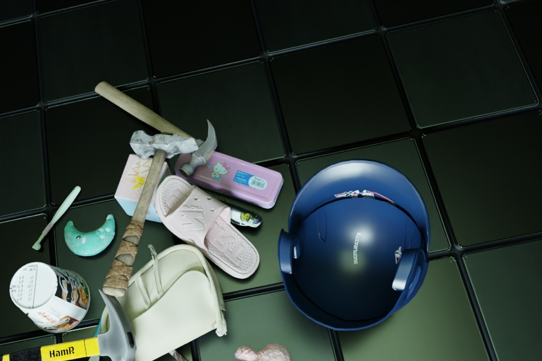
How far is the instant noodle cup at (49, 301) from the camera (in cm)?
103.3
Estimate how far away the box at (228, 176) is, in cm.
111.7
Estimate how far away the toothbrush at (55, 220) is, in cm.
114.2
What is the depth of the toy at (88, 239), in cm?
111.3
